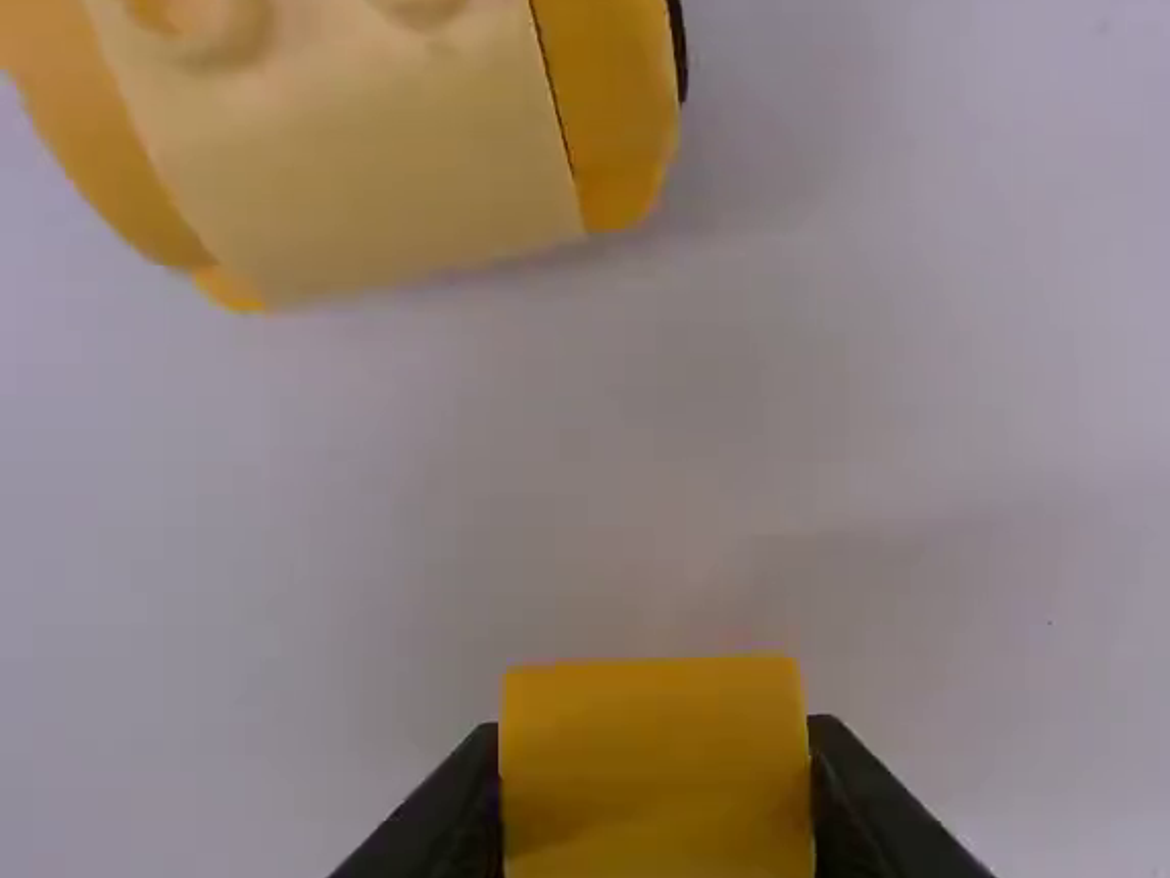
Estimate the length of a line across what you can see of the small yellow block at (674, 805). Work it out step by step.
Physical span ≈ 3.2 cm
Edges: (500, 811), (810, 801)
Span in pixels = sqrt((810 - 500)^2 + (811 - 801)^2) = 310 px
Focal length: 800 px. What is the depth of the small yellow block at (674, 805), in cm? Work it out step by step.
Depth = focal length * physical span / span in pixels = 800 * 3.2 / 310 = 8.3 cm
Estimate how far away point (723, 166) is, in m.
0.10
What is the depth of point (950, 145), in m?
0.10
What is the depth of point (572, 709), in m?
0.08
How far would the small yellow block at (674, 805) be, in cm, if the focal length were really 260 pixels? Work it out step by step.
Depth = focal length * physical span / span in pixels = 260 * 3.2 / 310 = 2.7 cm
